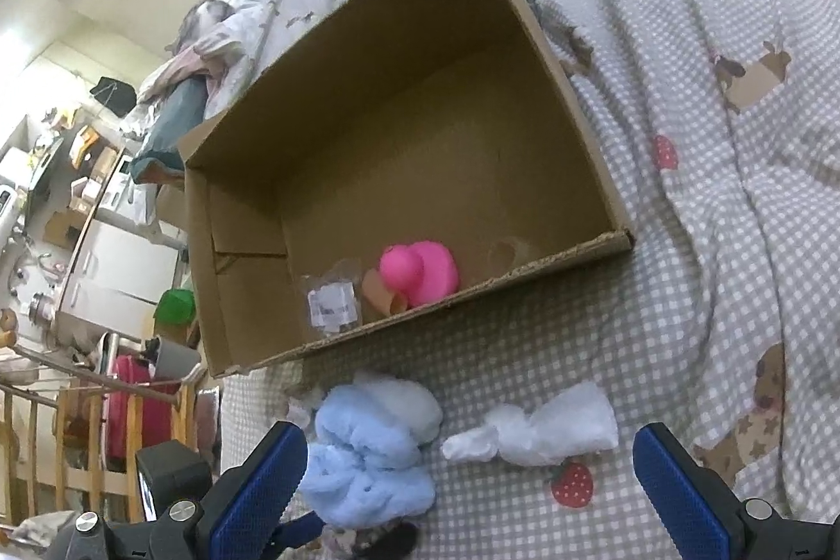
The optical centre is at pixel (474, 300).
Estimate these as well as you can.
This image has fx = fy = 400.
- camera frame is x right, y down, z forward. where is the small plastic packet, in m?
= (-0.112, -0.016, 0.300)
- Write the position of the pink toy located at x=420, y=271 relative to the camera as x, y, z, in m, using the axes x right, y down, z forward.
= (-0.033, -0.027, 0.244)
